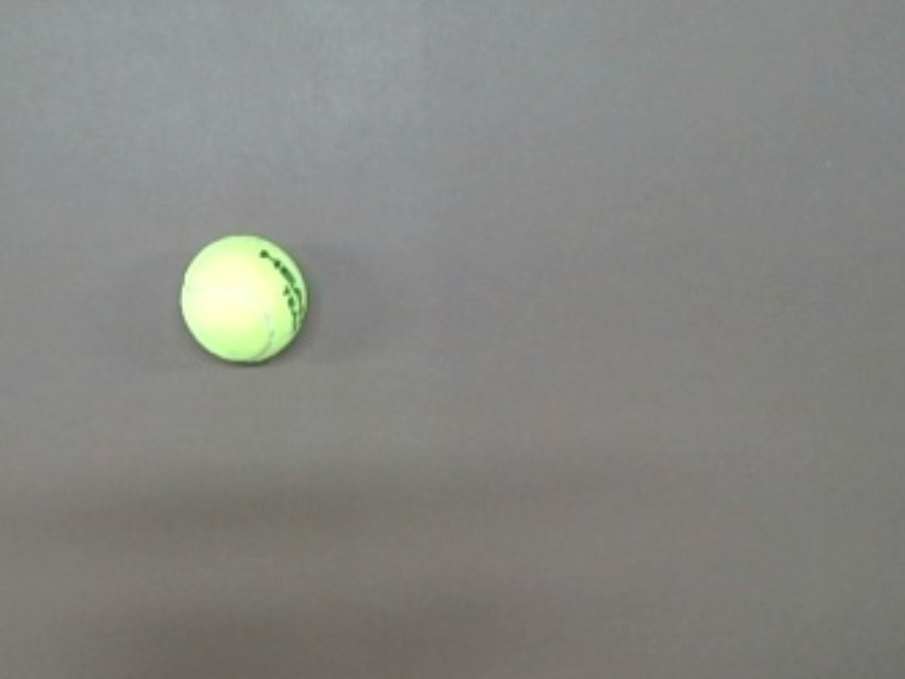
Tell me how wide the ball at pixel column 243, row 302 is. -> 6.6 cm
